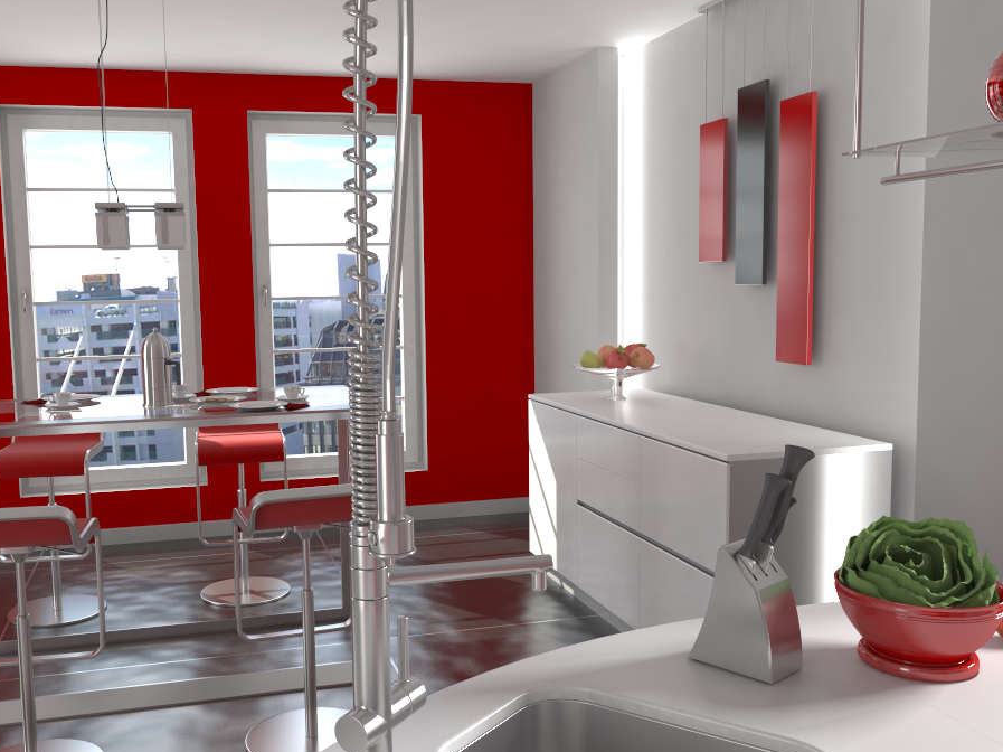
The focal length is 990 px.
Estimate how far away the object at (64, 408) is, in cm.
364.2
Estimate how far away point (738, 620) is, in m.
1.384
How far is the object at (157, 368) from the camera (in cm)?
366.0
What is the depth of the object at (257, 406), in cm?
352.3
